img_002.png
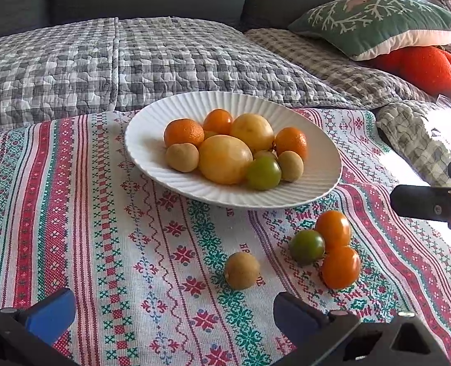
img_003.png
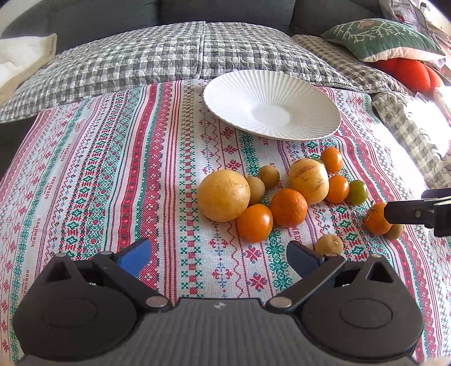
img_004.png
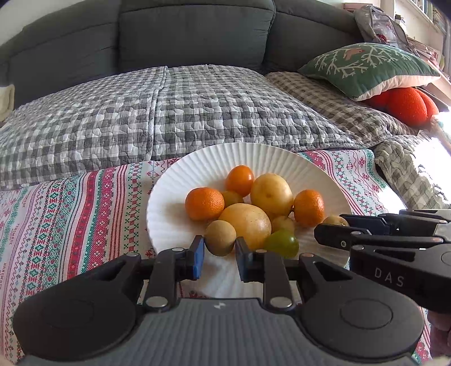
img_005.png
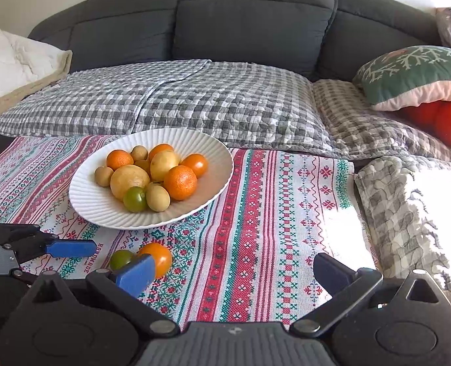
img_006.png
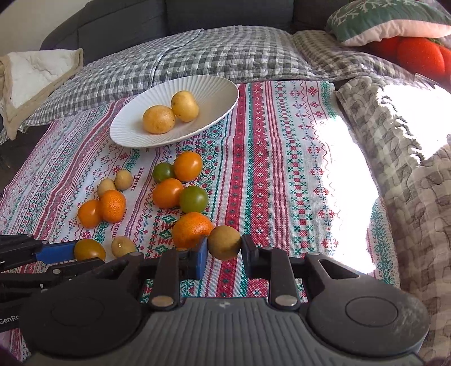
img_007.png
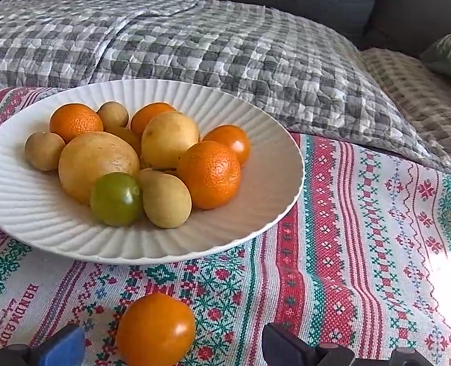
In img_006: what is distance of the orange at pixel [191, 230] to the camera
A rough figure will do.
Measured from the camera, the orange at pixel [191, 230] is 17 cm away.
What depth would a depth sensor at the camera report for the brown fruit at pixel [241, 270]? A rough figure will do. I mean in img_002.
Relative to the camera, the brown fruit at pixel [241, 270] sits at a depth of 20 cm.
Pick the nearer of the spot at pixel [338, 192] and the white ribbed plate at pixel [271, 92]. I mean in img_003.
The nearer to the camera, of the spot at pixel [338, 192] and the white ribbed plate at pixel [271, 92], is the spot at pixel [338, 192].
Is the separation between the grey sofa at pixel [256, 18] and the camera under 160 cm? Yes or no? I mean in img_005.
yes
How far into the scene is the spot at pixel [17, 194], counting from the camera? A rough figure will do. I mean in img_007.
The distance from the camera to the spot at pixel [17, 194] is 18 cm.
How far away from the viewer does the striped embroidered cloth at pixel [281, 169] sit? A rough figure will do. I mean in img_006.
The z-distance from the camera to the striped embroidered cloth at pixel [281, 169] is 24 cm.
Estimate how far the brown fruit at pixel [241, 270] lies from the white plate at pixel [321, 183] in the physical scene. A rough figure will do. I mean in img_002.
The vector from the white plate at pixel [321, 183] to the brown fruit at pixel [241, 270] has a length of 11 cm.
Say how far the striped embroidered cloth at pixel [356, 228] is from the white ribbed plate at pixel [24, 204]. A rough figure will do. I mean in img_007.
The actual distance between the striped embroidered cloth at pixel [356, 228] and the white ribbed plate at pixel [24, 204] is close to 21 cm.
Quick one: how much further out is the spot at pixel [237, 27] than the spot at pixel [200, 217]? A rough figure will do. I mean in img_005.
The distance from the camera to the spot at pixel [237, 27] exceeds that to the spot at pixel [200, 217] by 45 cm.
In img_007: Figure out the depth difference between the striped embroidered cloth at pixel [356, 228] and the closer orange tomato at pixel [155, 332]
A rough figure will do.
From the viewpoint, the striped embroidered cloth at pixel [356, 228] is farther than the orange tomato at pixel [155, 332] by approximately 10 cm.
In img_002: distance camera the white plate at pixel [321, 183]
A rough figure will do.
Judging by eye, the white plate at pixel [321, 183] is 26 cm from the camera.
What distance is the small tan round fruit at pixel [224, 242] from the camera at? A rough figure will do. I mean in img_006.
The range from the camera to the small tan round fruit at pixel [224, 242] is 14 cm.
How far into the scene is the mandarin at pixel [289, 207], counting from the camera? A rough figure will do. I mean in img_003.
Seen from the camera, the mandarin at pixel [289, 207] lies at a depth of 19 cm.
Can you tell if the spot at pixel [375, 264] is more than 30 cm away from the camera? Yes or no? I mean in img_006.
no
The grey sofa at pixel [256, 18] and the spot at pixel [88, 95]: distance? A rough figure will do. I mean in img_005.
The Euclidean distance from the grey sofa at pixel [256, 18] to the spot at pixel [88, 95] measures 59 cm.
